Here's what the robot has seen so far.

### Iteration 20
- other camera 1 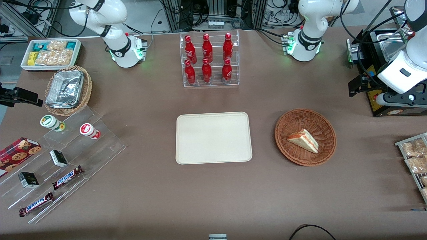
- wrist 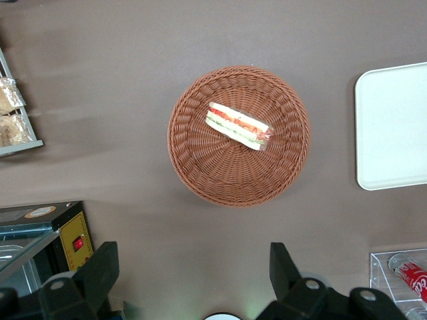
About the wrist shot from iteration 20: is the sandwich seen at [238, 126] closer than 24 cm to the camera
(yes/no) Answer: No

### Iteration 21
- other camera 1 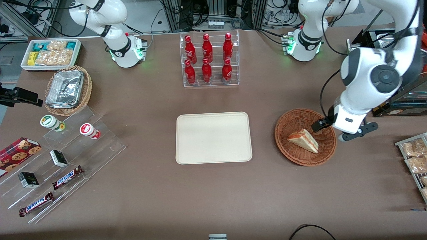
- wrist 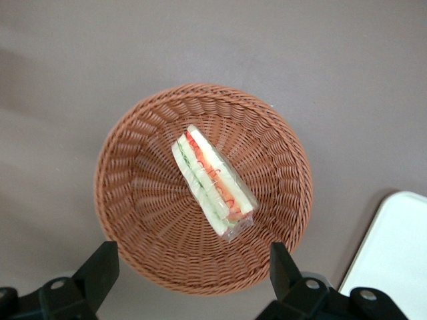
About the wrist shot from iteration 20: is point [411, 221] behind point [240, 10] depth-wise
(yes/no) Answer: Yes
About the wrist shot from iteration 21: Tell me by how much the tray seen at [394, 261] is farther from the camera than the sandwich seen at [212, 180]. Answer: 10.8 cm
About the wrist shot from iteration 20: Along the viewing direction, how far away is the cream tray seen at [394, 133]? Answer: 56.5 cm
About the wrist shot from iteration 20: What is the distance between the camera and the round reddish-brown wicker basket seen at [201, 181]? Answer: 58.1 cm
